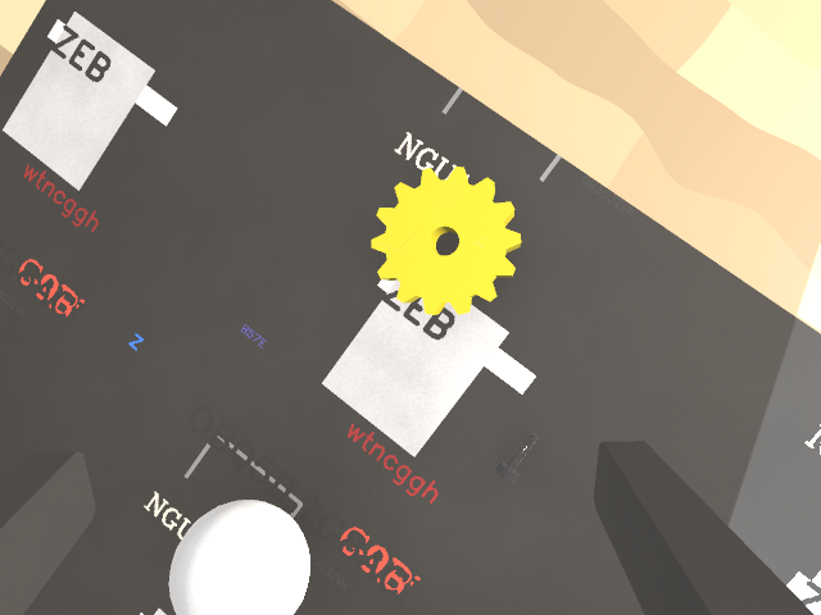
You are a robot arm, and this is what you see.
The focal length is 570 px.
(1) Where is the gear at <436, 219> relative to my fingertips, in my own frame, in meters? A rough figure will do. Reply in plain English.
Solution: The move is 0.02 m right, 0.02 m up and 0.10 m forward.
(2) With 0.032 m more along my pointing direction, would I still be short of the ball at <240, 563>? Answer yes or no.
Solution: Yes
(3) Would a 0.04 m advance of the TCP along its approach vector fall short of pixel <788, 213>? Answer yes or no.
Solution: Yes
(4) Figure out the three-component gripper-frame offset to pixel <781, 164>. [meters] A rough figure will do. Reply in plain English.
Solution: Head 0.12 m right, 0.04 m up and 0.10 m forward.
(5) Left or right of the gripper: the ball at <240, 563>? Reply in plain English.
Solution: Should be left.
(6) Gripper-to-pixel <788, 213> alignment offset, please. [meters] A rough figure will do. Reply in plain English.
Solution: The move is 0.13 m right and 0.02 m up.
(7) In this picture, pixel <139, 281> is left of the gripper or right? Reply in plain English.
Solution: For pixel <139, 281>, it's left.
